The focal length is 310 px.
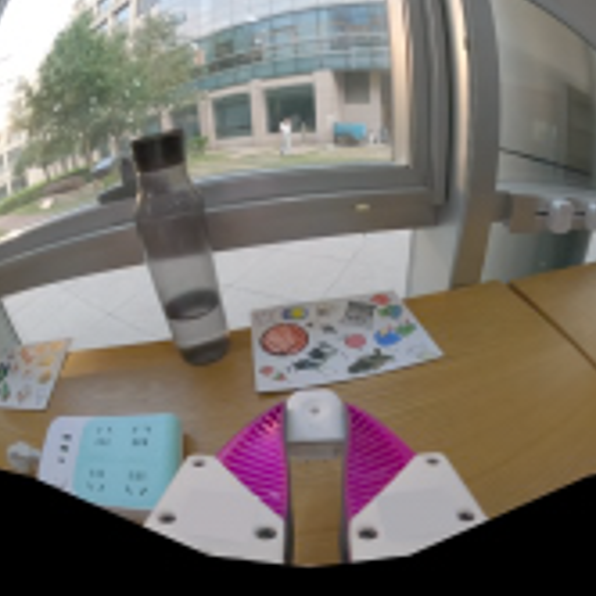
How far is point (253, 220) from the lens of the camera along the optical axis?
400mm

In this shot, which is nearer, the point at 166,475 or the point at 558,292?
the point at 166,475

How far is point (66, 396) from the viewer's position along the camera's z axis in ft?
0.987

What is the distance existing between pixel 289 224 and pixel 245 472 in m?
0.355

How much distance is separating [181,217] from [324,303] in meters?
0.237

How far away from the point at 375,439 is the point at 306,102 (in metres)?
0.426

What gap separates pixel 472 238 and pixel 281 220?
0.917 feet

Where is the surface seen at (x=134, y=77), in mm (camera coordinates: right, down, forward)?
(-238, -309, 314)

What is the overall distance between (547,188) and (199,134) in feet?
2.344

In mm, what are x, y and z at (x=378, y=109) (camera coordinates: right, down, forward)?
(119, -281, 397)

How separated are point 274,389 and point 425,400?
153 millimetres

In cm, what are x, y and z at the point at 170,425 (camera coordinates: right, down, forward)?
(-11.4, 11.4, 24.7)

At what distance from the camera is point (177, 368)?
1.150 ft

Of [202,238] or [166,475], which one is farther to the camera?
[202,238]

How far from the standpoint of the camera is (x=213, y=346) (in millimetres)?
346

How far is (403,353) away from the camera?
1.123 feet

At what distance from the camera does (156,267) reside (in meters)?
0.288

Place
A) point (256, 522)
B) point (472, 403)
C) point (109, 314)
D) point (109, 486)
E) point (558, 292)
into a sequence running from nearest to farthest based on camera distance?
point (256, 522) < point (109, 486) < point (472, 403) < point (558, 292) < point (109, 314)

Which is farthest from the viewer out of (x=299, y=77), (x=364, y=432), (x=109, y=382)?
(x=299, y=77)

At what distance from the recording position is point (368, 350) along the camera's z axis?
35.4cm

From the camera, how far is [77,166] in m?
0.360

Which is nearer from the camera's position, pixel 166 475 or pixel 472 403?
pixel 166 475

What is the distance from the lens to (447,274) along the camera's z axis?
17.80 inches
